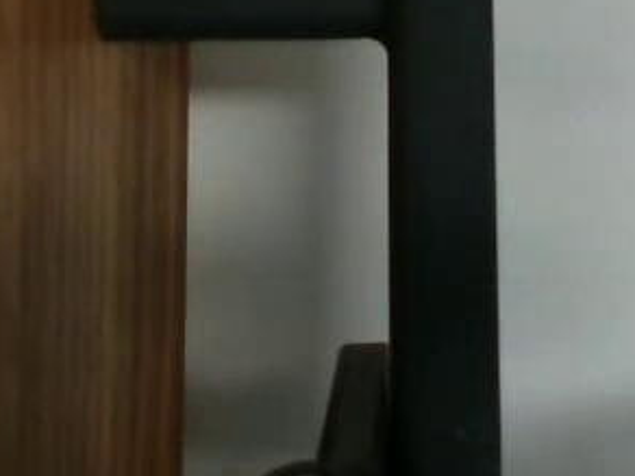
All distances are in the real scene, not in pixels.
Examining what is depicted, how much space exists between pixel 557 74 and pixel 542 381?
0.052 m

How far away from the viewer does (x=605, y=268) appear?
0.214 meters

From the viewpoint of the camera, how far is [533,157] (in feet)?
0.714

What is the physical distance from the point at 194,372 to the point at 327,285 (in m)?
0.026

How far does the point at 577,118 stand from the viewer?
217 mm

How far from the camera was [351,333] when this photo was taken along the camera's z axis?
222 millimetres

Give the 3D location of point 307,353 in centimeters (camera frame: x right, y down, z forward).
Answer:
(-0.2, 1.9, 22.3)

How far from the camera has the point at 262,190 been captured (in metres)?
0.228

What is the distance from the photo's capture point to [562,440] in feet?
0.694

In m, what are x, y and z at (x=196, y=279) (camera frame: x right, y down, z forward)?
(-0.020, 0.007, 0.227)

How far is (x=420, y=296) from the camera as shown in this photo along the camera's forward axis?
0.528 feet

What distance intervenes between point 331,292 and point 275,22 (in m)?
0.060

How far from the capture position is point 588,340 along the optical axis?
21.3 centimetres

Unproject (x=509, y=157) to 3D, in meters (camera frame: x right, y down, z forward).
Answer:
(0.032, -0.014, 0.218)

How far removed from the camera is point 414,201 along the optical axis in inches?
6.44
